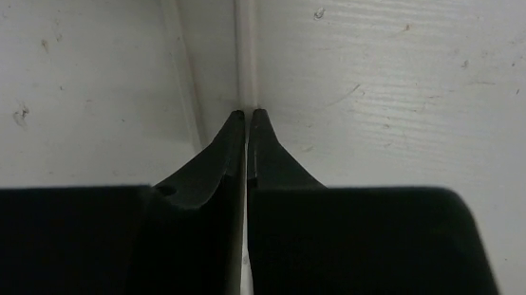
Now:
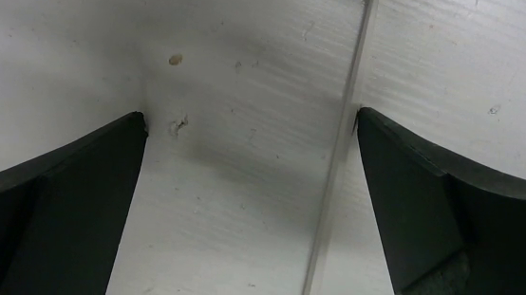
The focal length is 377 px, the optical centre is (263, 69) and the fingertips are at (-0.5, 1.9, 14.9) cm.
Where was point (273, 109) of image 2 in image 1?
[97, 74]
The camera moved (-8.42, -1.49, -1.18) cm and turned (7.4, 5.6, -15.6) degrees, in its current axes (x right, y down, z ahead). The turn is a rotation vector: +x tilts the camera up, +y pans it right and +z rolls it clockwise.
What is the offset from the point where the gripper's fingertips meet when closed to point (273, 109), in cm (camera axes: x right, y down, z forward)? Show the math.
Match in image 1: (97, 74)
Lens distortion: small
With the camera's turn undone = (97, 74) rotated by (-7.4, -5.6, 15.6) degrees = (49, 71)
Disparity in x = 49 - 273 = -224 px
Pixels from centre = 49 - 263 = -214 px
Depth = (focal length * move right - pixels from centre * move ahead) / disparity = (377 * (-8.42) - (-214) * (-1.18)) / (-224) = (-3174.34 - 252.52) / (-224) = -3426.86 / (-224) = 15.3 cm
Right of the camera = (x - centre x) * depth / focal length = (273 - 263) * 15.3 / 377 = 0.4 cm
Down from the camera = (y - centre y) * depth / focal length = (109 - 69) * 15.3 / 377 = 1.6 cm
From the fingertips = (right, down, depth) - fingertips = (0.4, 1.6, 15.3) - (-0.5, 1.9, 14.9) = (0.9, -0.3, 0.4) cm
Would closing now pinch that exact spot? yes
